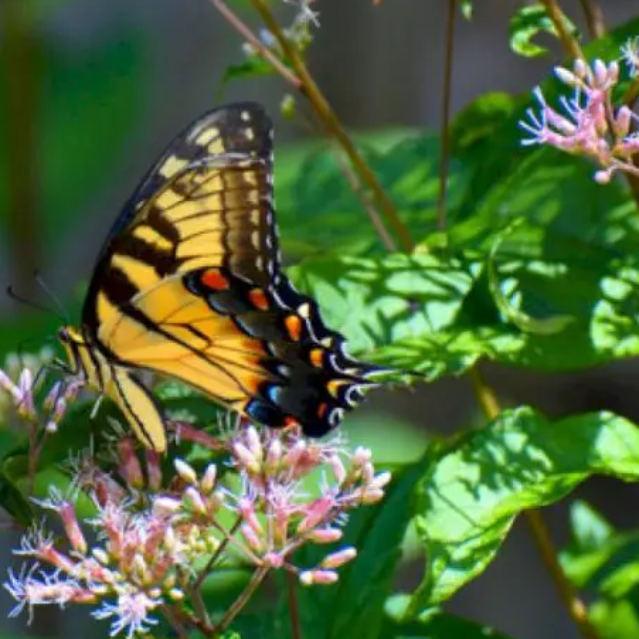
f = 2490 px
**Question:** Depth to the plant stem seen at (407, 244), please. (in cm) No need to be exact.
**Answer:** Roughly 41 cm.

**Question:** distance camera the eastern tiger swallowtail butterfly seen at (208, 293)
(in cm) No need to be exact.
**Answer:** Maybe 42 cm.

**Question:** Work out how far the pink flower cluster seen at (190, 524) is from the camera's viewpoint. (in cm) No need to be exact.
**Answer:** Roughly 37 cm.

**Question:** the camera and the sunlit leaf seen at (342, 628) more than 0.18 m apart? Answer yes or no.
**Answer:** yes

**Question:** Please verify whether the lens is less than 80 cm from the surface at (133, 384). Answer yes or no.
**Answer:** yes

